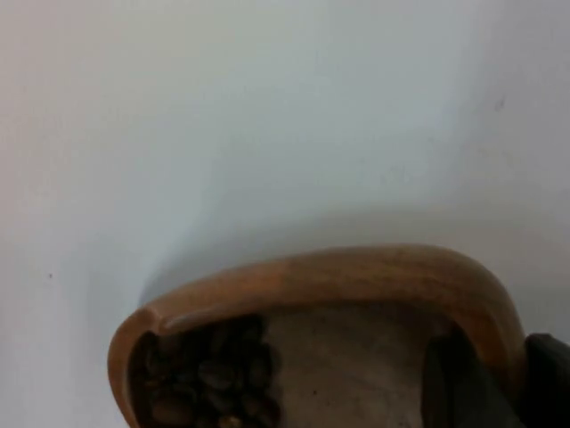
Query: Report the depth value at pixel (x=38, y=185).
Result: 15.4 cm
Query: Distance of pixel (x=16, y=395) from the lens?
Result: 15.7 cm
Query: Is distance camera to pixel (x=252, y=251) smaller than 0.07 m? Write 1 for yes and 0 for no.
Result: 0
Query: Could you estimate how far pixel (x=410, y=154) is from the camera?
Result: 13.5 cm
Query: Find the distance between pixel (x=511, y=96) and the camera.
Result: 13.1 cm
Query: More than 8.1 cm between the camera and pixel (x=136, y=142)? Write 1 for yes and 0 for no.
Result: 1
